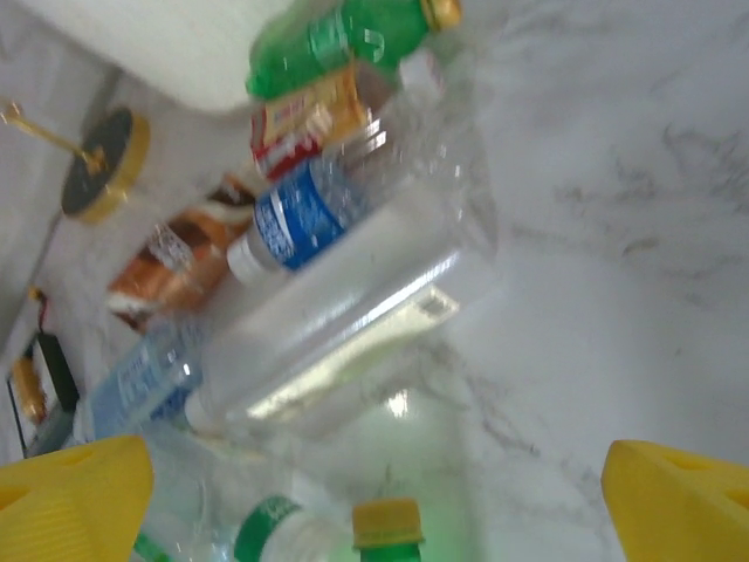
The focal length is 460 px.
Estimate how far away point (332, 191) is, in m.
0.253
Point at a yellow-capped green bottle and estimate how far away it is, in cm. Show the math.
Position in the image: (386, 527)
Edge pixels: (354, 529), (421, 529)
Apparent size = 421 - 354 = 67 px
True size ~ 2.9 cm
Depth = focal length * true size / apparent size = 460 * 2.9 / 67 = 19.9 cm
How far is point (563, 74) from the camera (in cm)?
26.3
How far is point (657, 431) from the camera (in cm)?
18.6
